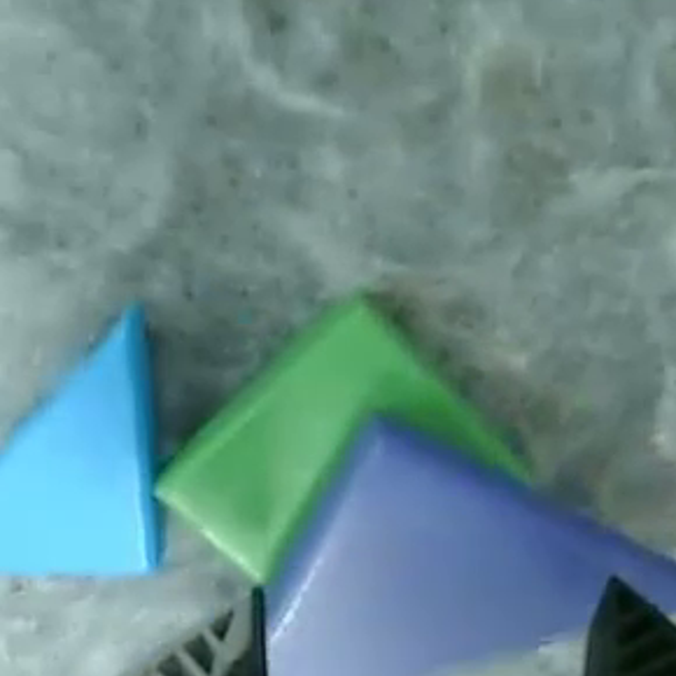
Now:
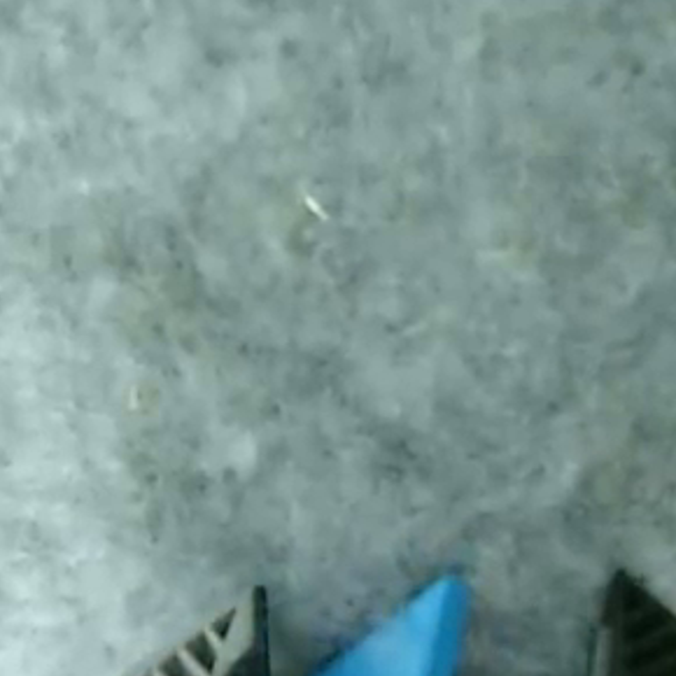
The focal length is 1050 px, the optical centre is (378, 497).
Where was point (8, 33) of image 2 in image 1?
out of view
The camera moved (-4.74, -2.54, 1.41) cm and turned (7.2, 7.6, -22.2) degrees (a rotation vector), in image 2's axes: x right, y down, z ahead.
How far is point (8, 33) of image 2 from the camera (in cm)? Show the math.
Same point in image 1: out of view, so can't triangulate
Depth by eye ≈ 9.8 cm
